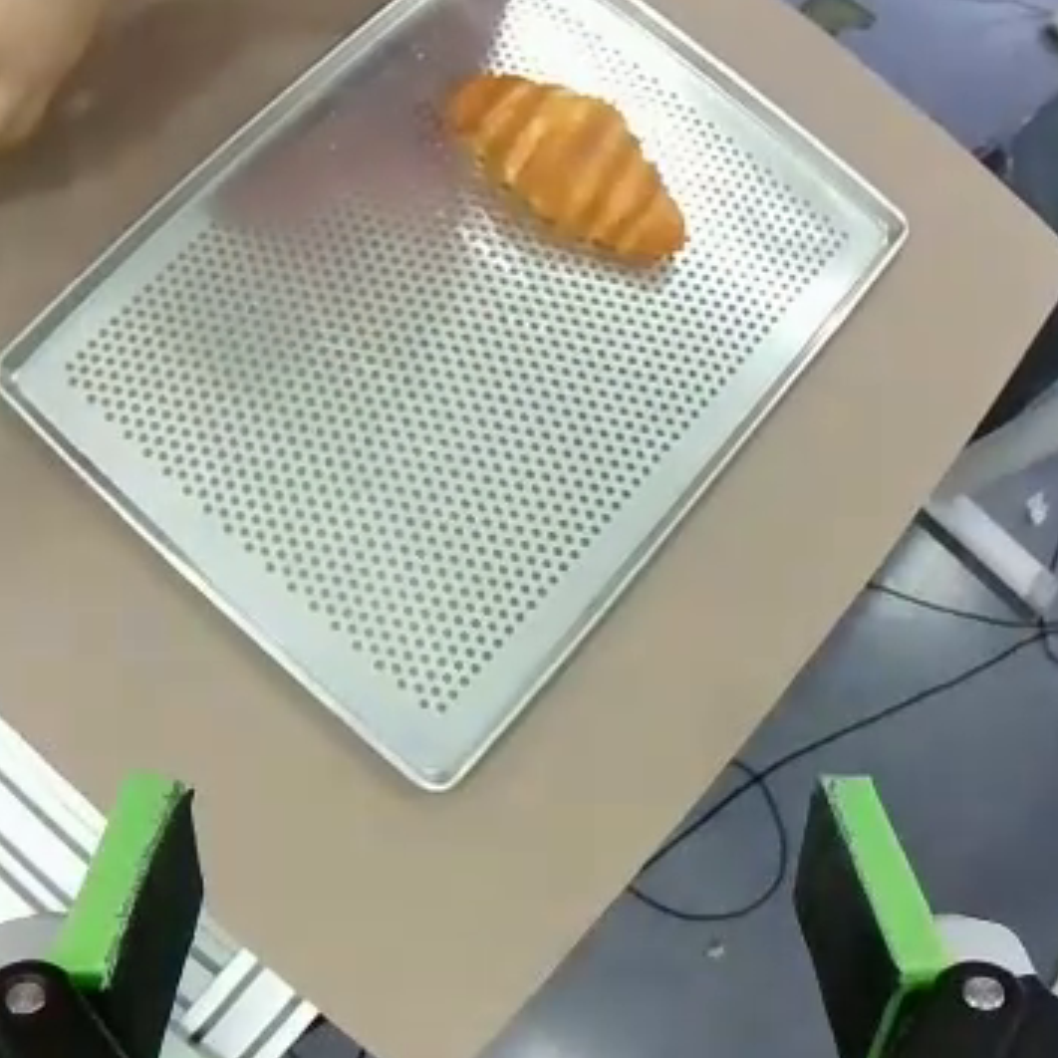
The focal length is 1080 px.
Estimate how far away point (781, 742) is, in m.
1.43
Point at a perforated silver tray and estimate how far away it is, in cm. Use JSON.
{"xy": [410, 425], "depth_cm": 52.9}
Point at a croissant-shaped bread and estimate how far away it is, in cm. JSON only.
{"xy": [548, 141], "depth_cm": 52.3}
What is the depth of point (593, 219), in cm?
53.8
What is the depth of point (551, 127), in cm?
52.3
